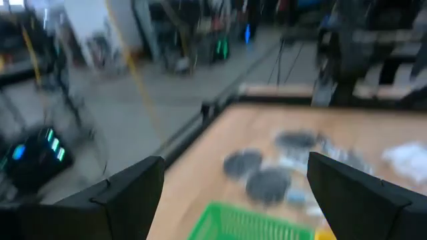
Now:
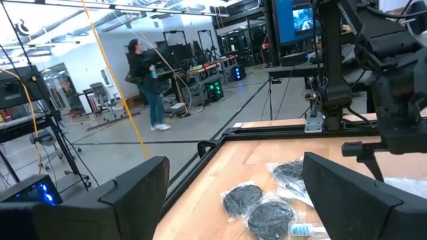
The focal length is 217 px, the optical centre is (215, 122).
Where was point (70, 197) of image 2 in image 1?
[75, 148]
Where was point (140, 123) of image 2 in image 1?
[143, 79]
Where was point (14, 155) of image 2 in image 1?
[19, 101]
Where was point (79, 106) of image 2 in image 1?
[81, 57]
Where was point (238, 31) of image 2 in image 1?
out of view
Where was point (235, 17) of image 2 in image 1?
out of view
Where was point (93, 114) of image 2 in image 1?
[95, 66]
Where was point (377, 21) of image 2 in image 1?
moved
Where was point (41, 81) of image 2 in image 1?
[40, 25]
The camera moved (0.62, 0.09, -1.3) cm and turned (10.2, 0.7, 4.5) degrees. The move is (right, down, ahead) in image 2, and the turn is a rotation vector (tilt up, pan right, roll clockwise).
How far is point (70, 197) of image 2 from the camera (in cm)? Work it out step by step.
Match in image 1: (75, 148)
Lens distortion: small
Corrected for the turn = (75, 148) rotated by (-10.2, -0.7, -4.5) degrees = (69, 201)
Parallax in y = 201 − 197 = 4 px, too small to triangulate
Depth by eye ≈ 252.0 cm
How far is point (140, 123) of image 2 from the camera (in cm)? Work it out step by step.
Match in image 1: (143, 79)
Lens distortion: small
Corrected for the turn = (143, 79) rotated by (-10.2, -0.7, -4.5) degrees = (140, 124)
Parallax in y = 124 − 123 = 1 px, too small to triangulate
Depth by eye ≈ 499.9 cm
